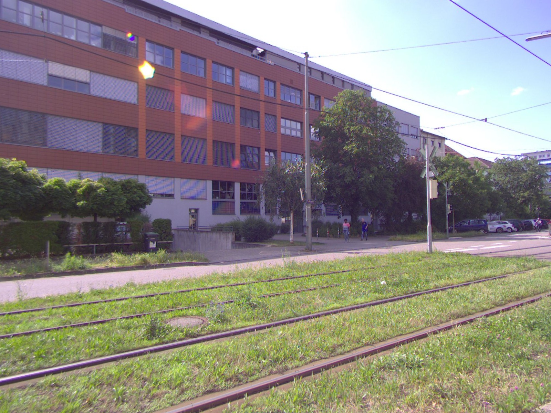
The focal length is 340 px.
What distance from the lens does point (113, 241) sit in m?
16.0

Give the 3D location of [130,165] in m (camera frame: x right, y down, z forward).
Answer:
(-13.38, -3.61, 31.27)

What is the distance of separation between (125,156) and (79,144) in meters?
3.80

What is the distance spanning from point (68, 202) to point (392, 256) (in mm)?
13688

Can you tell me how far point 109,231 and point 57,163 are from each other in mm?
16050

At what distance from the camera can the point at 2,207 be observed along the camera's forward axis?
516 inches

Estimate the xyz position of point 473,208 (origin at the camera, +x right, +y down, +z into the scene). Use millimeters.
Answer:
(27129, 281, 46474)

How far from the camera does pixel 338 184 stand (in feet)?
95.8

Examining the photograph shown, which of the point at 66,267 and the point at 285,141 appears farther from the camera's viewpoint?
the point at 285,141

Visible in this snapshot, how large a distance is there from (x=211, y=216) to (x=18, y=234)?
2299 cm

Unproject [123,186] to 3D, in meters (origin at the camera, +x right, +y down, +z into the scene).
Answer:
(-7.52, -0.97, 16.71)

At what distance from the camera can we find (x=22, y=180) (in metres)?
14.4

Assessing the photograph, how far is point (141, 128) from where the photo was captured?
105ft

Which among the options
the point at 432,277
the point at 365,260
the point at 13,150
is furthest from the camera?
the point at 13,150

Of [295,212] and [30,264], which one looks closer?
[30,264]

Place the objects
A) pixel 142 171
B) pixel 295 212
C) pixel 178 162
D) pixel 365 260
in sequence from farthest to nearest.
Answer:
pixel 178 162 → pixel 142 171 → pixel 295 212 → pixel 365 260

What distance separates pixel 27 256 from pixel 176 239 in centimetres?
2191

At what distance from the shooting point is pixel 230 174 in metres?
38.2

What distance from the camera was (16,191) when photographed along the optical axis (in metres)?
13.5

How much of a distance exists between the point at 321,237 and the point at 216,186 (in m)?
21.5

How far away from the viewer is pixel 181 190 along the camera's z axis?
34573 mm

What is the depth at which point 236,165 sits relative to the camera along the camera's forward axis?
127 ft

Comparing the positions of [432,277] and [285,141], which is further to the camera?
[285,141]
